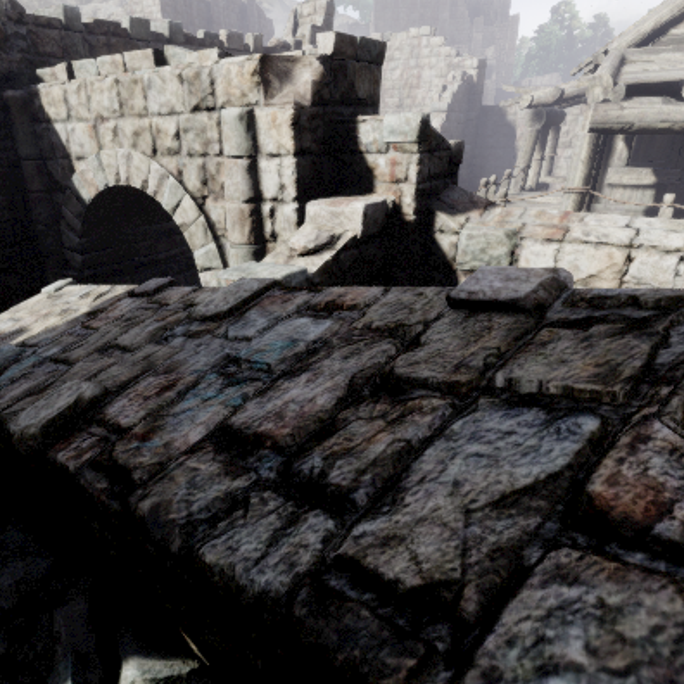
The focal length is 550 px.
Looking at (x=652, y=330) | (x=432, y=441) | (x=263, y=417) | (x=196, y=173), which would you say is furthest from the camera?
(x=196, y=173)

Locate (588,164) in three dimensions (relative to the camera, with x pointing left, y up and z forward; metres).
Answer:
(-4.53, 3.21, 11.31)

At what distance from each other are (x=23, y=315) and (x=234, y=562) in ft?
12.1

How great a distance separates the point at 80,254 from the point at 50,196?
42.6 inches

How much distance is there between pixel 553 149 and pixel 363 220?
59.4 feet

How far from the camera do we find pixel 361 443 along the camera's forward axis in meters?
1.33

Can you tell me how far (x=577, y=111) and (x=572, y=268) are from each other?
26.3m

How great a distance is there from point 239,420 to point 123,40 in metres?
11.5

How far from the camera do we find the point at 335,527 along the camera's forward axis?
43.0 inches

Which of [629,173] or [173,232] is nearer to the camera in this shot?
[173,232]

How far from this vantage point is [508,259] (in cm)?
678

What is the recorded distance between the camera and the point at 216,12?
40.4 m

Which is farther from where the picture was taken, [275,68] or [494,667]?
[275,68]

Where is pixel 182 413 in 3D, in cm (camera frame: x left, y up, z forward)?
(53, -24, 176)

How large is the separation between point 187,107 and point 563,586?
7.50 meters

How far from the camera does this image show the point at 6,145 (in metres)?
8.98

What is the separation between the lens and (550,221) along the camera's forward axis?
687 centimetres

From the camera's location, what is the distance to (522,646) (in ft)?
2.53

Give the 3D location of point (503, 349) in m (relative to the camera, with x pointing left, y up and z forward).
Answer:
(-0.42, -0.03, 1.52)

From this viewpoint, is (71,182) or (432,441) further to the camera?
(71,182)

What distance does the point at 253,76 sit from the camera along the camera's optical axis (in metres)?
6.59

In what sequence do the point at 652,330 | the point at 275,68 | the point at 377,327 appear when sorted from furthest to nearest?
the point at 275,68
the point at 377,327
the point at 652,330

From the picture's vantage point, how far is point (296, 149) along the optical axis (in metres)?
6.61
